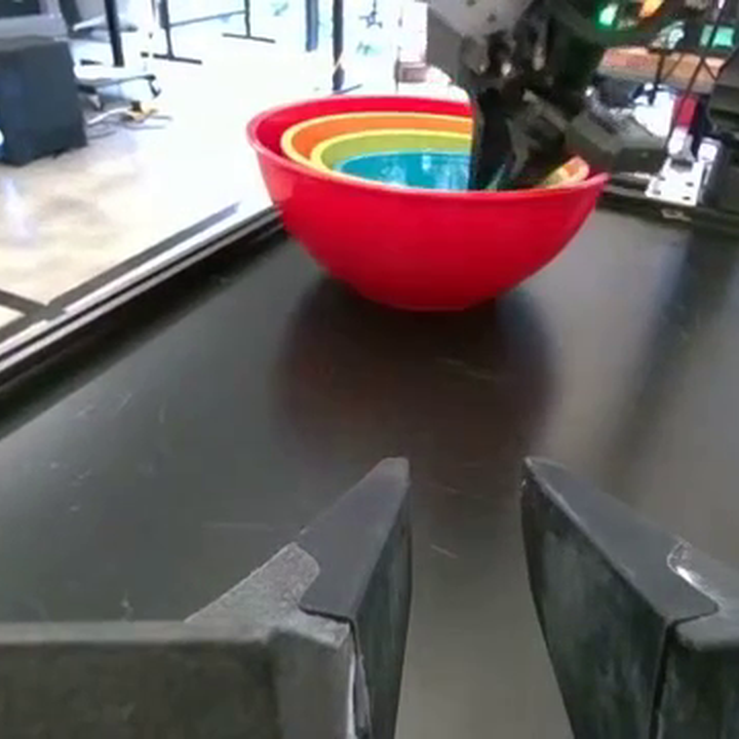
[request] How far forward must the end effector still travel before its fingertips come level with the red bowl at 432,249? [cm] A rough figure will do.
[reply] 29
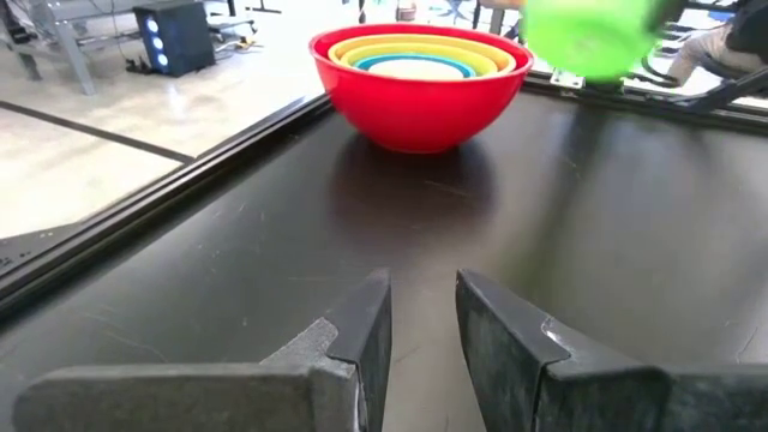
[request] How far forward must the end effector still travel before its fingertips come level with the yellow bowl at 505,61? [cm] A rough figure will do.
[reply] 41
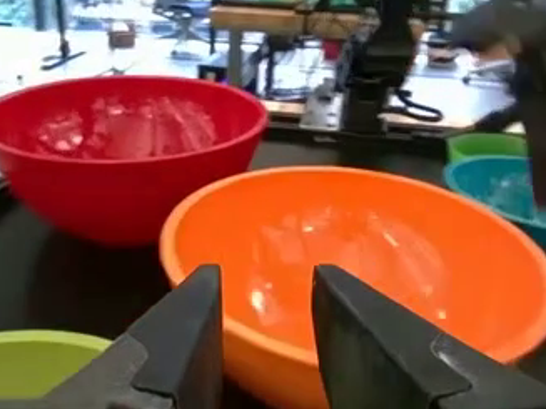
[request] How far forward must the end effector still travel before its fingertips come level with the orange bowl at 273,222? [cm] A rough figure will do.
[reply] 28
